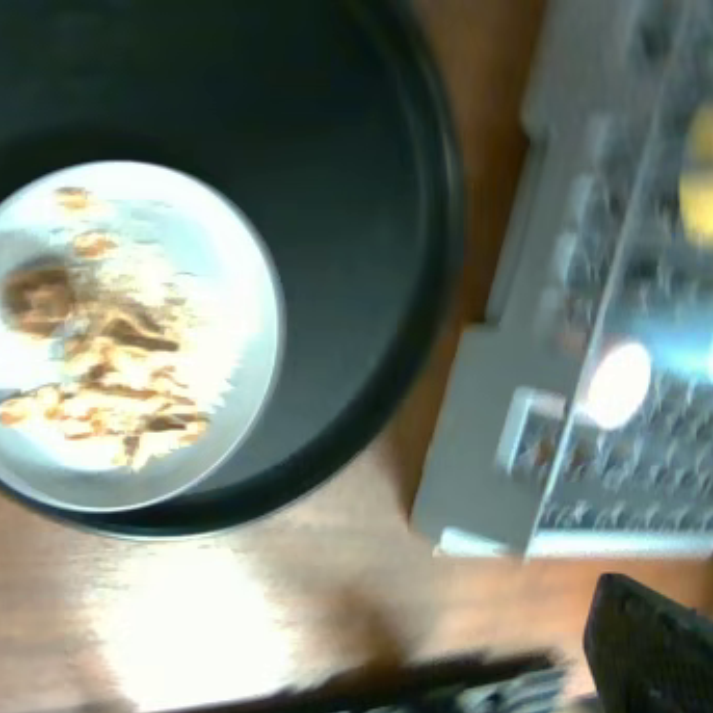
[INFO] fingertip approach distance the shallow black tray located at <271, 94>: 353 mm
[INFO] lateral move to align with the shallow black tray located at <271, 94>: 2 mm to the right
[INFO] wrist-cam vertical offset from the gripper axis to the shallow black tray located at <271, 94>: 47 mm up
